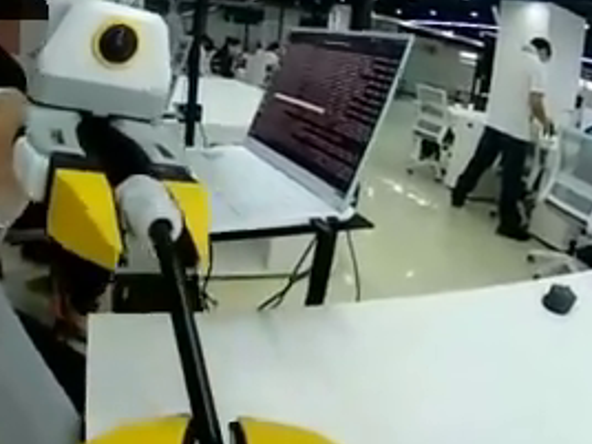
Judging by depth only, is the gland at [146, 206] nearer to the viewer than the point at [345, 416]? yes
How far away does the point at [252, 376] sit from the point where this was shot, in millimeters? about 504 millimeters
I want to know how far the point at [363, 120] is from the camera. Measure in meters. about 0.60 meters
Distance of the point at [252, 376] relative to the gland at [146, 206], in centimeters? about 39 centimeters
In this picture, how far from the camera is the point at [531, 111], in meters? about 3.12 meters
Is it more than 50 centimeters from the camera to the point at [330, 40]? yes
